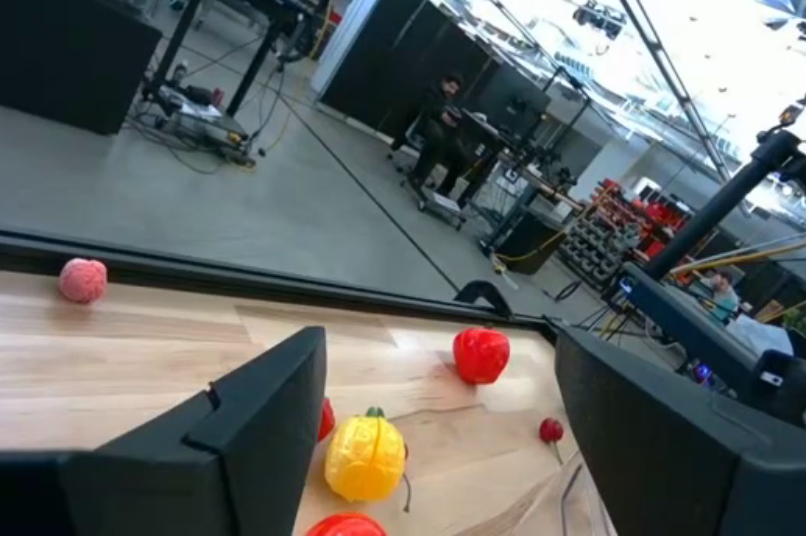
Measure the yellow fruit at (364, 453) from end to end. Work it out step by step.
Physical size ~ 4.5 cm
Edges: (364, 416), (364, 499)
Apparent size = 499 - 416 = 83 px
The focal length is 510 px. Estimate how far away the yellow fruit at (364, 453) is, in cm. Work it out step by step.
Distance from the camera = focal length * physical size / apparent size = 510 * 4.5 / 83 = 27.7 cm
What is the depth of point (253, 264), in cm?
222.9
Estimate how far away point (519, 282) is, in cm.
399.4
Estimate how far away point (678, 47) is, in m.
3.97
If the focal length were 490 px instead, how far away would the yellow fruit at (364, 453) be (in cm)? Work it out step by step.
Distance from the camera = focal length * physical size / apparent size = 490 * 4.5 / 83 = 26.6 cm
